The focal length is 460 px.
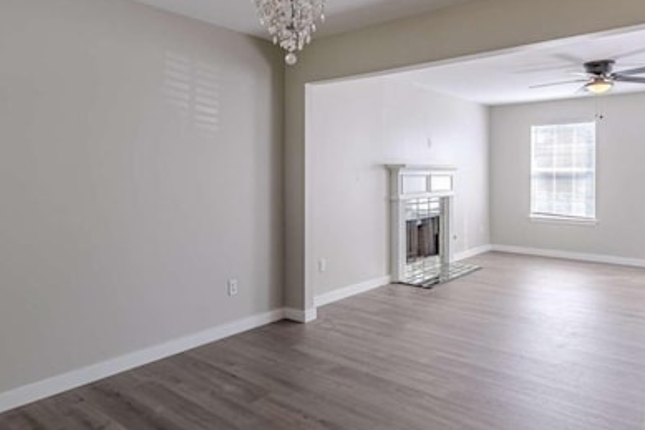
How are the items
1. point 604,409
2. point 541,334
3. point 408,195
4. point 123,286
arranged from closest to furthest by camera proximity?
point 604,409 → point 123,286 → point 541,334 → point 408,195

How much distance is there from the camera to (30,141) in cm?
281

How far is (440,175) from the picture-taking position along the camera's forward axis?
6734mm

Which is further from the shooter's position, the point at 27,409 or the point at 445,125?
the point at 445,125

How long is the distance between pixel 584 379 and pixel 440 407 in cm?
112

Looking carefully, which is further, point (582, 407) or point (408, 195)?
point (408, 195)

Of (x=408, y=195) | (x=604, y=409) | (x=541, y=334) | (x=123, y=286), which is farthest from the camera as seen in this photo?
(x=408, y=195)

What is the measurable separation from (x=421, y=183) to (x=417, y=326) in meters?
2.54

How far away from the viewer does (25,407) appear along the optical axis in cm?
289

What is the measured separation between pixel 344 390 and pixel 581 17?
2.74m

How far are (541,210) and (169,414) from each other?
22.8ft

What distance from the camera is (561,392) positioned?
3.06 meters

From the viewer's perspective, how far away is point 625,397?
2.98 metres

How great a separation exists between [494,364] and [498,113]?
19.1 ft

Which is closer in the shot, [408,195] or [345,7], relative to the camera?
[345,7]

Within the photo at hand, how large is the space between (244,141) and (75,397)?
226 centimetres

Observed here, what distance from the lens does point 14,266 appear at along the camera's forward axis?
111 inches

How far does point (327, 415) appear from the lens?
2.78m

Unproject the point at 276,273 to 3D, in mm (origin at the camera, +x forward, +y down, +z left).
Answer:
(4505, 535, 449)

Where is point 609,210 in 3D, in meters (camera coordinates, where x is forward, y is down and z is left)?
(7.13, -0.11, -4.35)

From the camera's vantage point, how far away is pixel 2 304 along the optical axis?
2.79 meters

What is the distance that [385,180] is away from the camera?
583 centimetres

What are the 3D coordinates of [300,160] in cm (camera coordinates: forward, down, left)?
(434, -53, 21)
